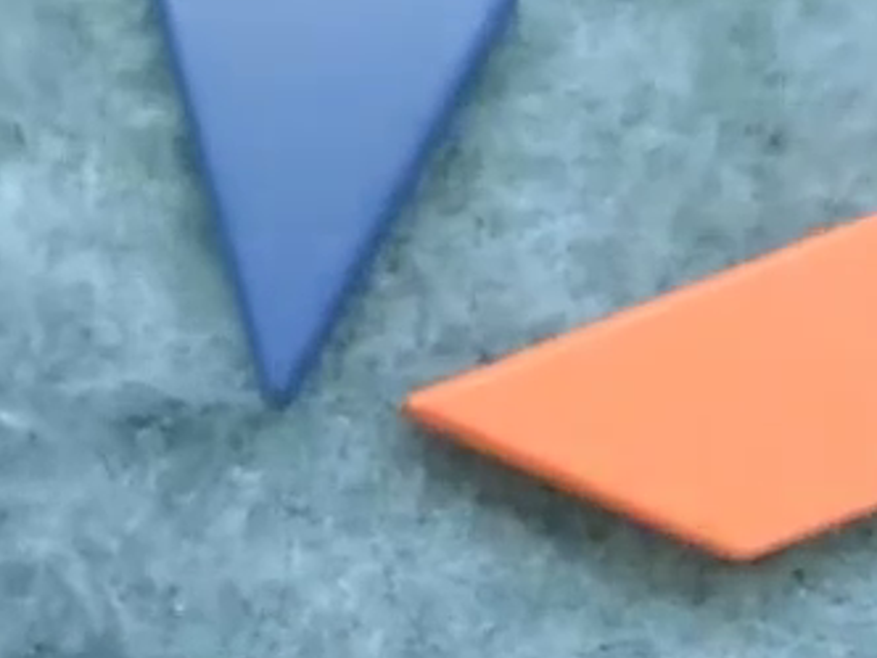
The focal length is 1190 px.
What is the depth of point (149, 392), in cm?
12.7
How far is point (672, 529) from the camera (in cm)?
11.8
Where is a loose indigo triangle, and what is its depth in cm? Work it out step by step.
Location: (307, 67)
Edges: (191, 130), (489, 49)
Size in pixels = √((489 − 191)² + (130 − 49)²) = 309 px
Real size ≈ 3.1 cm
Depth = focal length × real size / size in pixels = 1190 × 3.1 / 309 = 11.9 cm
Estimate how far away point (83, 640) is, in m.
0.127
